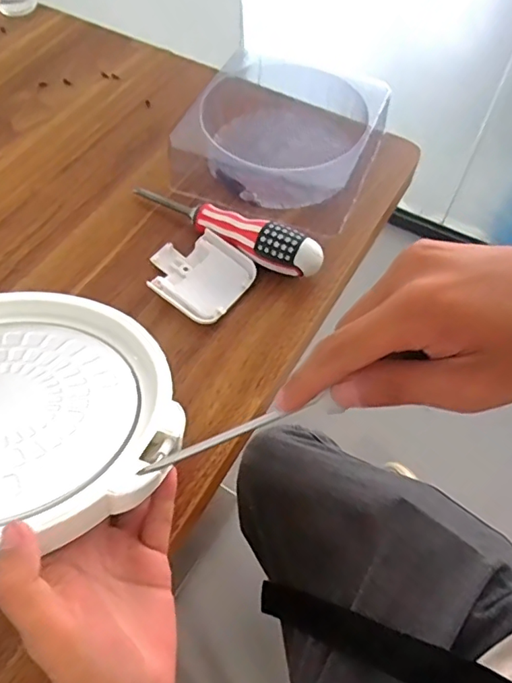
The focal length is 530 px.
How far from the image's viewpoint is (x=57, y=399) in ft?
1.07

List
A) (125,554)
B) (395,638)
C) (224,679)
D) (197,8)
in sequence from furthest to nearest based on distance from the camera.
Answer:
1. (197,8)
2. (224,679)
3. (395,638)
4. (125,554)

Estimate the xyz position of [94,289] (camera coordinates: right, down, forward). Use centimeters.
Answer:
(-13.0, -4.2, 42.7)

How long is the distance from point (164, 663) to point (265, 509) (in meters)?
0.34

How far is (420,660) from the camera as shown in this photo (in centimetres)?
39.9

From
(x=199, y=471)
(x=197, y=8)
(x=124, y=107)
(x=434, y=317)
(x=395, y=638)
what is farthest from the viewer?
(x=197, y=8)

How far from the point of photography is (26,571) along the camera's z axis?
22.9 centimetres

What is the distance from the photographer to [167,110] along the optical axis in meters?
0.56

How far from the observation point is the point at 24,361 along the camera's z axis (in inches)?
13.87

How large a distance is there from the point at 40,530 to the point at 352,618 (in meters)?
0.32

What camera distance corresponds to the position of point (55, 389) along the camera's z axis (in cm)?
33.3

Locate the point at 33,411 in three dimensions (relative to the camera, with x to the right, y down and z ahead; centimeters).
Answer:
(-13.3, 4.2, 31.6)

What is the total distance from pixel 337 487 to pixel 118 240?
32.6 centimetres

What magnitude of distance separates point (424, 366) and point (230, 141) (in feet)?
1.27

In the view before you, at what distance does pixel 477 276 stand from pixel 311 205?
276mm

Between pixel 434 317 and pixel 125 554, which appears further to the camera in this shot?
pixel 125 554

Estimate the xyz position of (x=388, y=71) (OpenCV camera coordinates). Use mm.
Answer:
(321, -657, 1282)

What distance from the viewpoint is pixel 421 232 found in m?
1.41

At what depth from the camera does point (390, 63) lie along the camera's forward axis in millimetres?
1269

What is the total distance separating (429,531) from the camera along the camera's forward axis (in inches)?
19.12

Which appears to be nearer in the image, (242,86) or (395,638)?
(395,638)

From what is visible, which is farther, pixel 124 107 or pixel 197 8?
pixel 197 8

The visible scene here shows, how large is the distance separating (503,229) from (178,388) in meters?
1.21
